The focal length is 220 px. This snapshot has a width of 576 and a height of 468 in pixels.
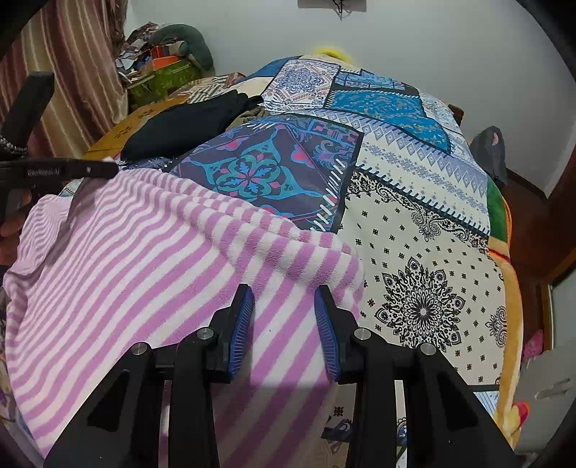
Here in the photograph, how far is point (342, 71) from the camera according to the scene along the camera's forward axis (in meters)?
0.51

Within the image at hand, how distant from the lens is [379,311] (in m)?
0.17

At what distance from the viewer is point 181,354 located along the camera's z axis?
65 millimetres

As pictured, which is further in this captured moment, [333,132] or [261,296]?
[333,132]

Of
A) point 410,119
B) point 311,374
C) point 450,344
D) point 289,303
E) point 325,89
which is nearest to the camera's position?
point 311,374

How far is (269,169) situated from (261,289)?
15.4 centimetres

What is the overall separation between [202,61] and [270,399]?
1894 millimetres

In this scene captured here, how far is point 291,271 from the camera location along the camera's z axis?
0.13 m

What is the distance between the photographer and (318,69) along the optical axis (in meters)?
0.51

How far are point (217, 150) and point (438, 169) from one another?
0.31 m

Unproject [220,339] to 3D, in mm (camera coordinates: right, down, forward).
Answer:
(-23, 38, 76)

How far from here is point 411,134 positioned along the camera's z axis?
0.890 ft

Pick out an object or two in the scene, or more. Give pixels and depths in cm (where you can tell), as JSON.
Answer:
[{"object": "pants", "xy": [143, 252], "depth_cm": 13.9}, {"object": "striped curtain", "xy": [79, 72]}]

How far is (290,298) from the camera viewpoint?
119 millimetres

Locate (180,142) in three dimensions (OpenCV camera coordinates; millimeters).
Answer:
(-164, -157, 311)

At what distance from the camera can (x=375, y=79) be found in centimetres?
47.4

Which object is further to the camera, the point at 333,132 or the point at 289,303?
the point at 333,132

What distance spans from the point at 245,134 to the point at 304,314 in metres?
0.24
